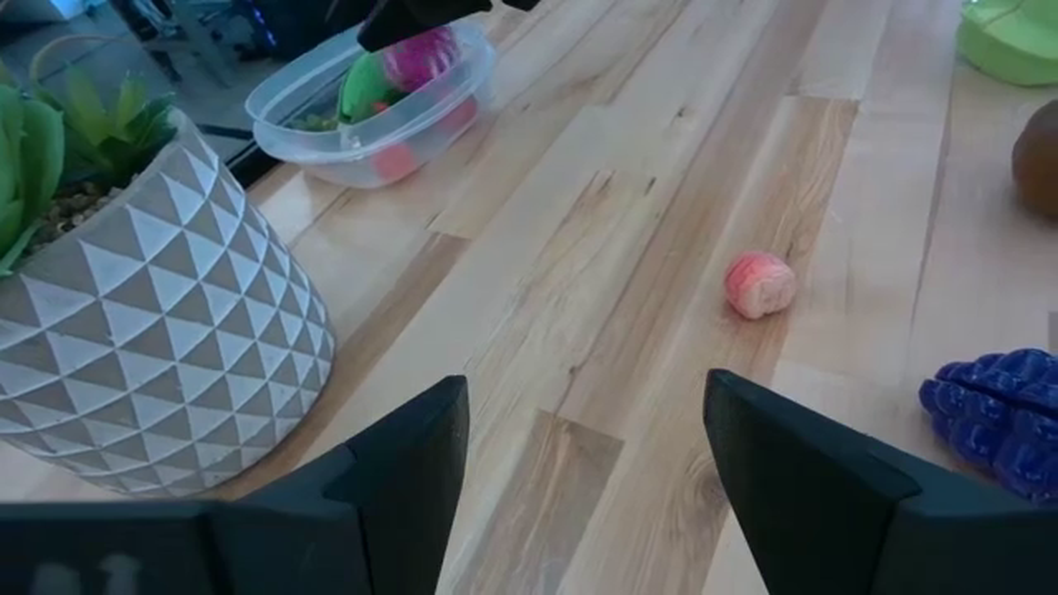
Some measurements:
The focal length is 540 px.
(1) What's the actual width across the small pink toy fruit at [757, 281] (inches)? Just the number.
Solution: 1.1
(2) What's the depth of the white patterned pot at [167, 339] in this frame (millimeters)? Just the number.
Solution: 191
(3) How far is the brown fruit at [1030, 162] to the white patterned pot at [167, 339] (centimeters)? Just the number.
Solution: 35.4
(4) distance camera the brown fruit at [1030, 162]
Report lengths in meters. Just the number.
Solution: 0.227
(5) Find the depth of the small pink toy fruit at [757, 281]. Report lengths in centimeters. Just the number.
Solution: 22.3
